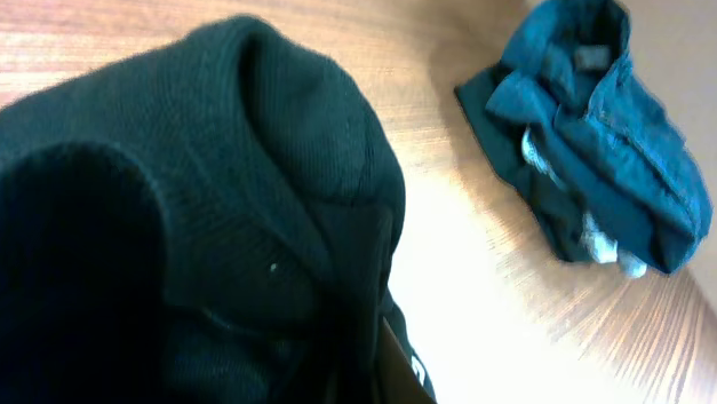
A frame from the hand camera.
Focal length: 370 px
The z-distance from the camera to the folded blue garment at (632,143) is three hundred forty-four millimetres.
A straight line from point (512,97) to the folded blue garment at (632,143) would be one hundred seventeen millimetres long.
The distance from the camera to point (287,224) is ninety-six millimetres.
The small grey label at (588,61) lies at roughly four hundred nine millimetres from the camera.
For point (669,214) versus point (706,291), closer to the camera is point (669,214).
